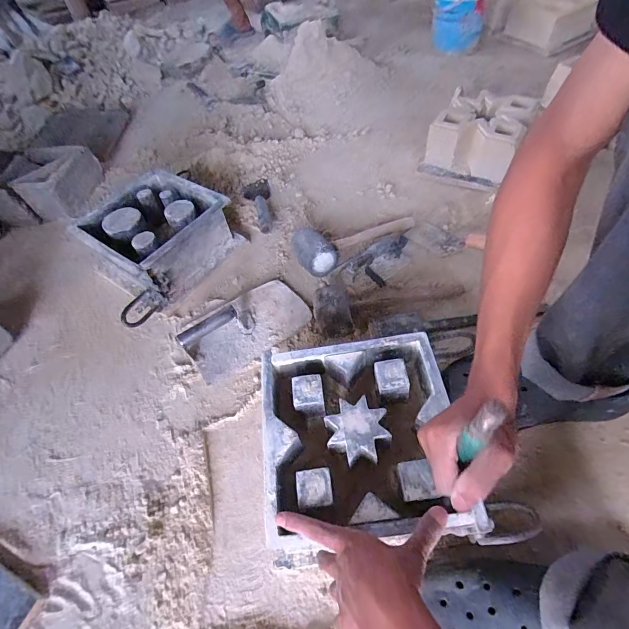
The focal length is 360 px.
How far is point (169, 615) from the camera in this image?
449 millimetres

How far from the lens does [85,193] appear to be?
95.7 cm

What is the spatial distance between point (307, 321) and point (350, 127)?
2.365 feet

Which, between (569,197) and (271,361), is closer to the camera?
(569,197)

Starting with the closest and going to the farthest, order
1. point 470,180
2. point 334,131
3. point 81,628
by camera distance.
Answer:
1. point 81,628
2. point 470,180
3. point 334,131

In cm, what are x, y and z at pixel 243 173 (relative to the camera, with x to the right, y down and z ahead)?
(-18.9, -37.5, 94.8)

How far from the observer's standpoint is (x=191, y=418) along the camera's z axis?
59.0 cm

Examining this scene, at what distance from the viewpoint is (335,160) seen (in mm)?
998

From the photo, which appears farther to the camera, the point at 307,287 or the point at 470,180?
the point at 470,180

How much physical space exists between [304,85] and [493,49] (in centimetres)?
75.1

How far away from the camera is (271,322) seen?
67.4 centimetres

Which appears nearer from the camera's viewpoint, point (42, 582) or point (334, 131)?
point (42, 582)

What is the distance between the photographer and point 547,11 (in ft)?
4.323

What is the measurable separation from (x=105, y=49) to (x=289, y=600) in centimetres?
188.2

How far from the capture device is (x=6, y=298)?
762 millimetres

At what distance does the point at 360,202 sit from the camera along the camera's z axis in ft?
2.928

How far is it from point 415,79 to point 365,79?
0.592 feet

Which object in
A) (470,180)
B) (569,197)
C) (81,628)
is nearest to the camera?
(569,197)

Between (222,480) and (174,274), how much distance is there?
0.392 metres

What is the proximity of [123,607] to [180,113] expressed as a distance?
149.0cm

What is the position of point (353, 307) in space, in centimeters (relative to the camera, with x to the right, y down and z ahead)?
(7.1, -1.3, 65.0)

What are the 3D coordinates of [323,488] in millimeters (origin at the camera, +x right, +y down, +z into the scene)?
(10, 190, 391)

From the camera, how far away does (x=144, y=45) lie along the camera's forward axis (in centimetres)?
145.8
